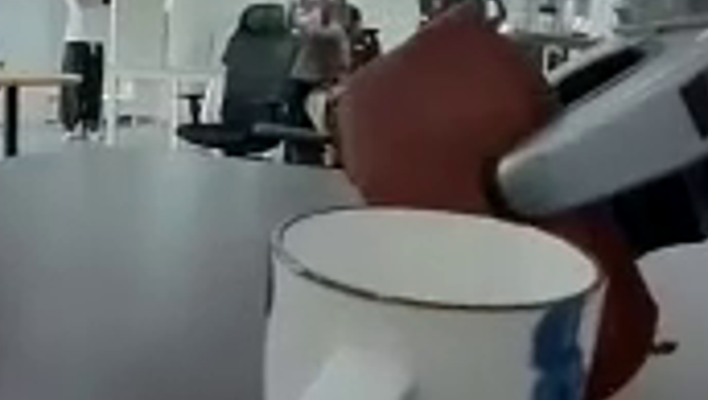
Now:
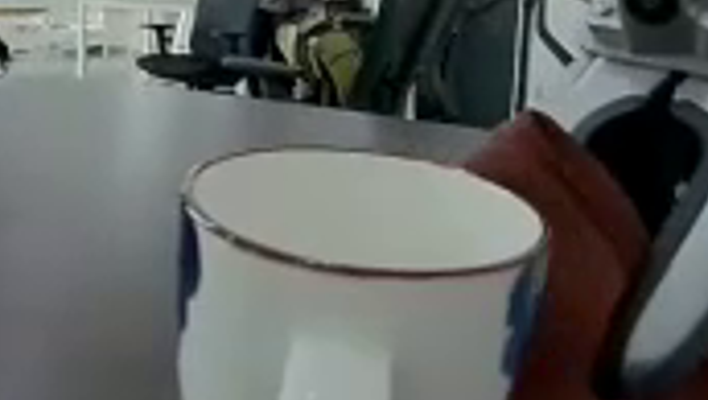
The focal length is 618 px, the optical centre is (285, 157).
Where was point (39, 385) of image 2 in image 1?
out of view
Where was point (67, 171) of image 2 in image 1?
[111, 235]
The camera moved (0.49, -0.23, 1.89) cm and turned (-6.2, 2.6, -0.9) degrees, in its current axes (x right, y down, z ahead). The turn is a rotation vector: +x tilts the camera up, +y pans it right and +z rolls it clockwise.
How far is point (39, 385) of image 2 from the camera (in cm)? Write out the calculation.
In image 1: out of view, so can't triangulate
Depth ≈ 20.1 cm
